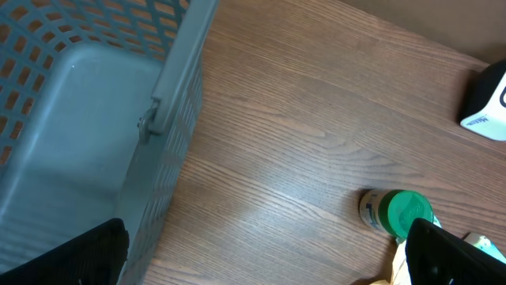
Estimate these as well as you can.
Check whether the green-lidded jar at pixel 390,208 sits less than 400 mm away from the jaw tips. Yes
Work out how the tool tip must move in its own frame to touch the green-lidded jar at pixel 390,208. Right by 156 mm, down by 122 mm and forward by 157 mm
